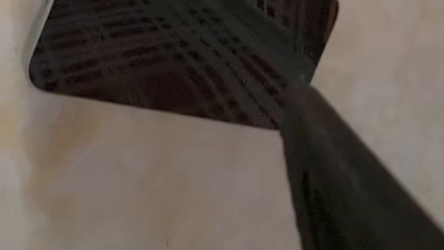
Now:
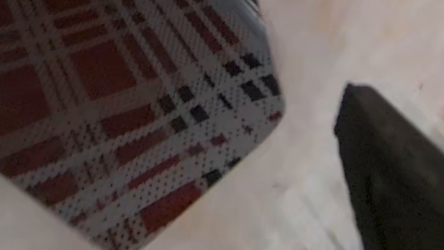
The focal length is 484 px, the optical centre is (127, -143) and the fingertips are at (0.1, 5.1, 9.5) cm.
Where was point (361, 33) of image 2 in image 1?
[401, 12]
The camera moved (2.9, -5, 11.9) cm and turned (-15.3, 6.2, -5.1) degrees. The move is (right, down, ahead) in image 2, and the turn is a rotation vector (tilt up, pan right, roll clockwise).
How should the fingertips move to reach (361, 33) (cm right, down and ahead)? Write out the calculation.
Same point in image 1: (401, 12)
Lens distortion: small
With the camera's turn undone = (401, 12) rotated by (15.3, -6.2, 5.1) degrees = (316, -107)
Parallax in y = -107 − 33 = -140 px
Pixels from centre = -107 − (-143) = 36 px
Depth = (focal length × move down − pixels from centre × move ahead) ÷ parallax = (484 × (-5) − 36 × 11.9) ÷ (-140) = (-2420 − 428.4) ÷ (-140) = -2848.4 ÷ (-140) = 20.3 cm
Right of the camera ≈ 9.9 cm
Down from the camera ≈ 6.9 cm
From the fingertips = (right, down, depth) − fingertips = (9.9, 6.9, 20.3) − (0.1, 5.1, 9.5) = (9.8, 1.8, 10.8) cm
Would closing now pinch that exact spot? no
